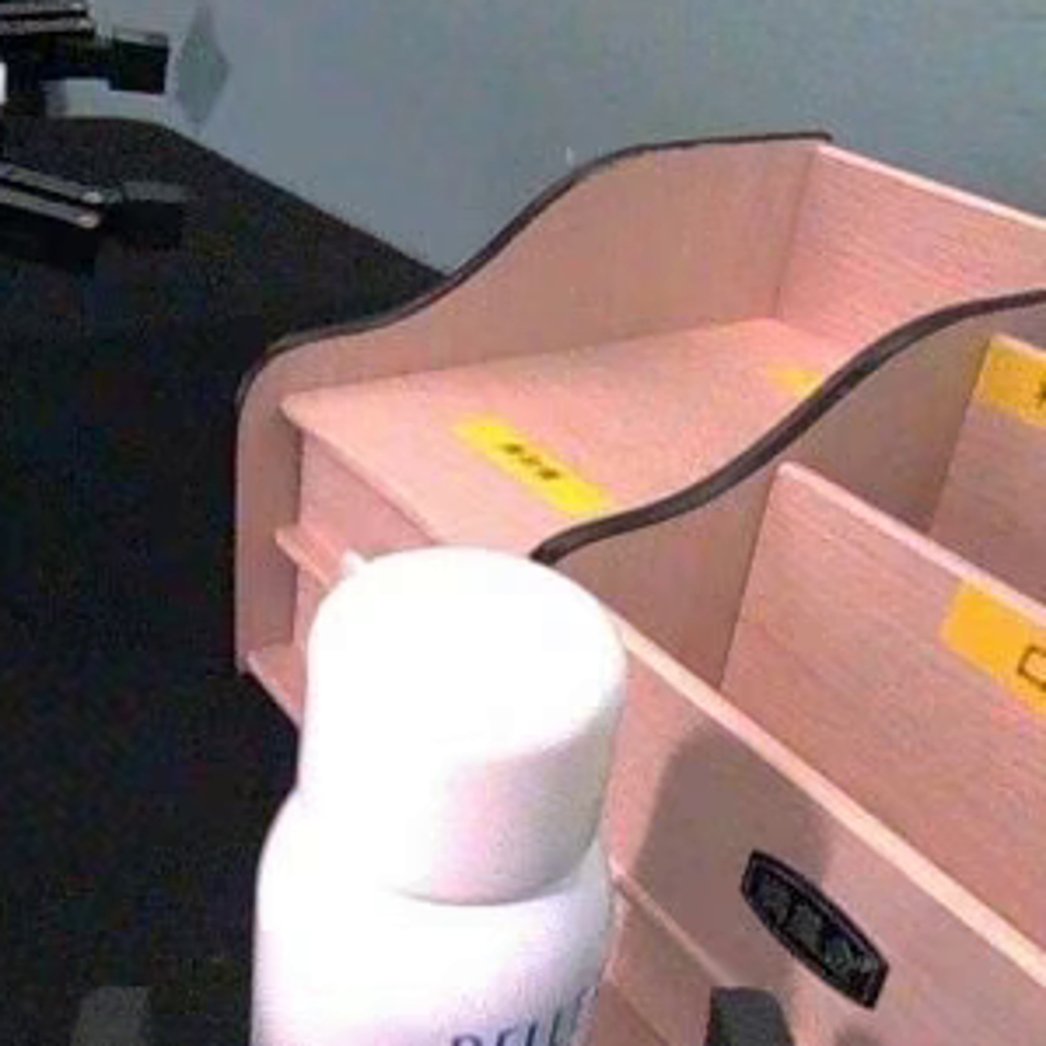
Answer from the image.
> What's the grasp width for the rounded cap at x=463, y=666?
1.3 inches
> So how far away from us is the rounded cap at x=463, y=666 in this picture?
5.7 inches
